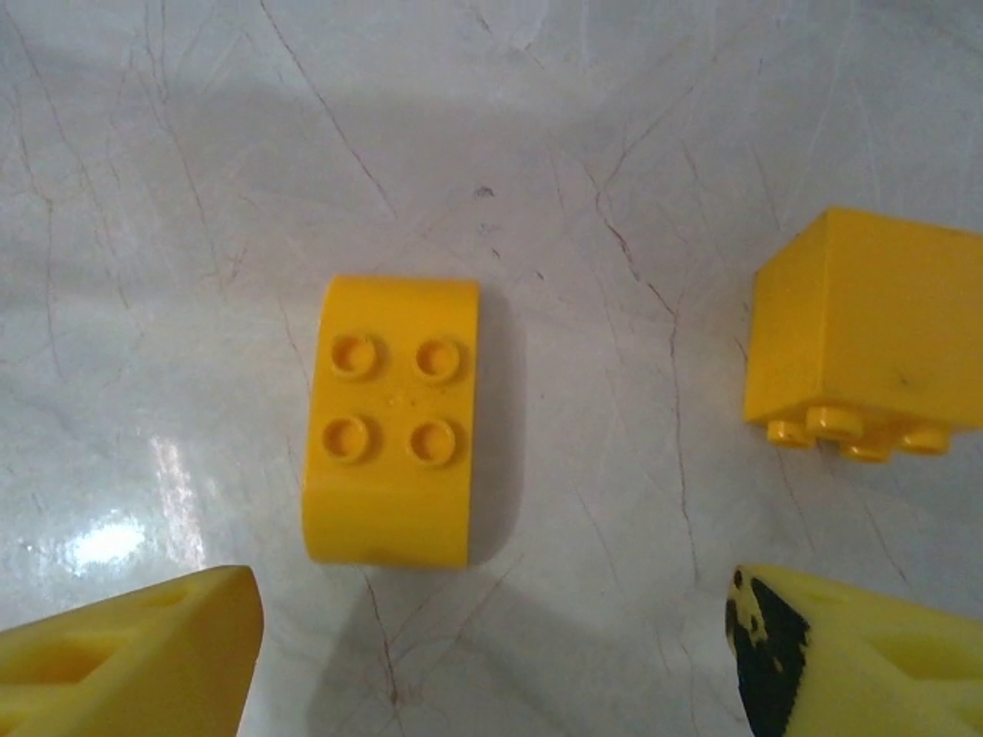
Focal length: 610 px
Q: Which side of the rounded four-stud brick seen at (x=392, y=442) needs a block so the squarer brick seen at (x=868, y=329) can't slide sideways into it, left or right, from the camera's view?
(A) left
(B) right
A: B
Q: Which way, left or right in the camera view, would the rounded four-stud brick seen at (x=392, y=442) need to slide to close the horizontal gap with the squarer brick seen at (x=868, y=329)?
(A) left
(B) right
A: B
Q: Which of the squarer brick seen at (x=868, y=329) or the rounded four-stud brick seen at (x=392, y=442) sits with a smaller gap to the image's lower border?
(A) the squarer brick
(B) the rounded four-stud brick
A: B
